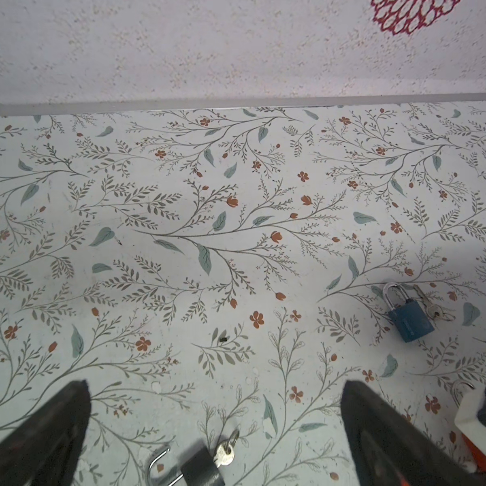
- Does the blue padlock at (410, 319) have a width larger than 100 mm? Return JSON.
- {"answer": false}
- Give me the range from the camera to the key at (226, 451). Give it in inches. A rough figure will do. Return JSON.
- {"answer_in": 10}
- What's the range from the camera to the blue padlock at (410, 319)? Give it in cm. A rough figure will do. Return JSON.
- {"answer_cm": 31}
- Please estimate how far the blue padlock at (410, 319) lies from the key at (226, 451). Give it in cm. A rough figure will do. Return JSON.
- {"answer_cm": 24}
